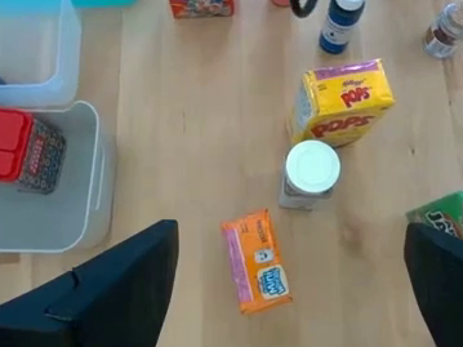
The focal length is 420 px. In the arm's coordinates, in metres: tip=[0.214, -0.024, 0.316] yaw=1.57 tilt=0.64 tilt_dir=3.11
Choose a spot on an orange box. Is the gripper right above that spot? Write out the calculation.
Orange box: pixel (257, 272)
Where the gripper would land: (260, 273)
Offset right in the image ≈ -0.002 m
Offset up in the image ≈ 0.001 m
Image right, in the arm's axes = (cos(yaw), sin(yaw)) = (cos(1.57), sin(1.57)) = (0.001, 1.000)
Image up, in the arm's axes = (-sin(yaw), cos(yaw)) = (-1.000, 0.001)
Move = offset right × image right + offset up × image up = -0.002 × (0.001, 1.000) + 0.001 × (-1.000, 0.001) = (-0.001, -0.002) m
New position = tip + move = (0.214, -0.024) + (-0.001, -0.002) = (0.213, -0.026) m
Length of the move = √((-0.001)² + (-0.002)²) = 0.002 m
Lined up (within 0.02 m)? 0.002 < 0.02, so yes
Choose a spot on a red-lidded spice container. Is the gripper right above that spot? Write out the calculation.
Red-lidded spice container: pixel (19, 145)
Where the gripper would land: (260, 273)
Offset right in the image ≈ -0.212 m
Offset up in the image ≈ 0.112 m
Image right, in the arm's axes = (cos(yaw), sin(yaw)) = (cos(1.57), sin(1.57)) = (0.001, 1.000)
Image up, in the arm's axes = (-sin(yaw), cos(yaw)) = (-1.000, 0.001)
Move = offset right × image right + offset up × image up = -0.212 × (0.001, 1.000) + 0.112 × (-1.000, 0.001) = (-0.112, -0.212) m
New position = tip + move = (0.214, -0.024) + (-0.112, -0.212) = (0.102, -0.236) m
Length of the move = √((-0.112)² + (-0.212)²) = 0.240 m
Lined up (within 0.02 m)? 0.240 ≥ 0.02, so no
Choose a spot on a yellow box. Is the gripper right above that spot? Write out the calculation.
Yellow box: pixel (343, 97)
Where the gripper would land: (260, 273)
Offset right in the image ≈ 0.069 m
Offset up in the image ≈ 0.139 m
Image right, in the arm's axes = (cos(yaw), sin(yaw)) = (cos(1.57), sin(1.57)) = (0.001, 1.000)
Image up, in the arm's axes = (-sin(yaw), cos(yaw)) = (-1.000, 0.001)
Move = offset right × image right + offset up × image up = 0.069 × (0.001, 1.000) + 0.139 × (-1.000, 0.001) = (-0.139, 0.069) m
New position = tip + move = (0.214, -0.024) + (-0.139, 0.069) = (0.075, 0.045) m
Length of the move = √((-0.139)² + 0.069²) = 0.155 m
Lined up (within 0.02 m)? 0.155 ≥ 0.02, so no
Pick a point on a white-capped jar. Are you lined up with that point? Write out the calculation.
White-capped jar: pixel (312, 169)
Where the gripper would land: (260, 273)
Offset right in the image ≈ 0.045 m
Offset up in the image ≈ 0.084 m
Image right, in the arm's axes = (cos(yaw), sin(yaw)) = (cos(1.57), sin(1.57)) = (0.001, 1.000)
Image up, in the arm's axes = (-sin(yaw), cos(yaw)) = (-1.000, 0.001)
Move = offset right × image right + offset up × image up = 0.045 × (0.001, 1.000) + 0.084 × (-1.000, 0.001) = (-0.084, 0.045) m
New position = tip + move = (0.214, -0.024) + (-0.084, 0.045) = (0.130, 0.021) m
Length of the move = √((-0.084)² + 0.045²) = 0.095 m
Lined up (within 0.02 m)? 0.095 ≥ 0.02, so no
